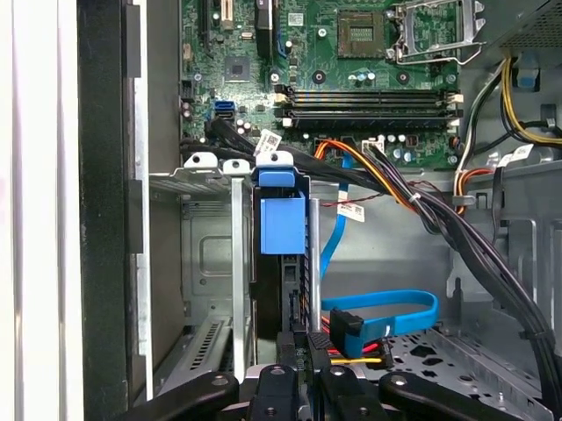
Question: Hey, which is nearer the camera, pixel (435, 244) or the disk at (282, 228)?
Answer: the disk at (282, 228)

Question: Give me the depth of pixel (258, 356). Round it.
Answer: 17 cm

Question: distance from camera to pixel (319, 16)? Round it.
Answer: 31 cm

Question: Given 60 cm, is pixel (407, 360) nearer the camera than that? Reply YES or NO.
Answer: YES

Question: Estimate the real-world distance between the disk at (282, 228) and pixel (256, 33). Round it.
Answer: 16 cm

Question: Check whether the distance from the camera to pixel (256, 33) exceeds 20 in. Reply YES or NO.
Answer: NO

